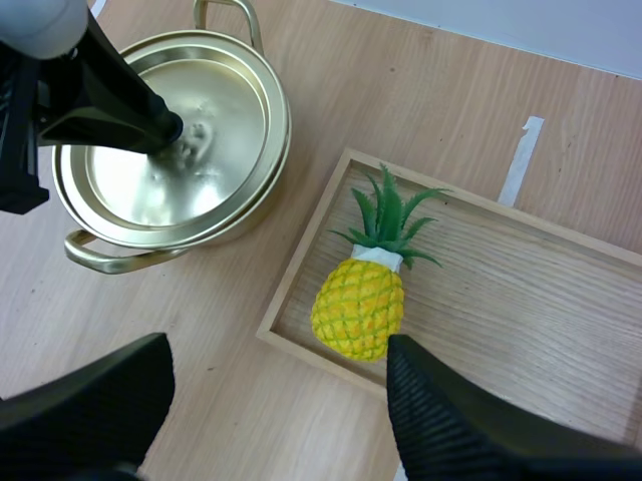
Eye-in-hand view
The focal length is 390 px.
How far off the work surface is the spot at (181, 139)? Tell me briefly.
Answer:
Relative to the work surface, the height of the spot at (181, 139) is 7.6cm.
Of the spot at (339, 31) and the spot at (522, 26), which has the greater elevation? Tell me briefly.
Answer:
Of the spot at (339, 31) and the spot at (522, 26), the spot at (522, 26) is higher.
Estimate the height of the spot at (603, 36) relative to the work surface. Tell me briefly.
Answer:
The spot at (603, 36) is 3.1cm above the work surface.
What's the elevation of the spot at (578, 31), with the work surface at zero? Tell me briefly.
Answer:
The spot at (578, 31) is 3.1cm above the work surface.
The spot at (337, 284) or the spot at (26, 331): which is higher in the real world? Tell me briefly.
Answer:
Of the spot at (337, 284) and the spot at (26, 331), the spot at (337, 284) is higher.
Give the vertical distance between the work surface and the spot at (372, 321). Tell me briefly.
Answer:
Measured up from the work surface, the spot at (372, 321) is at 6.4cm.
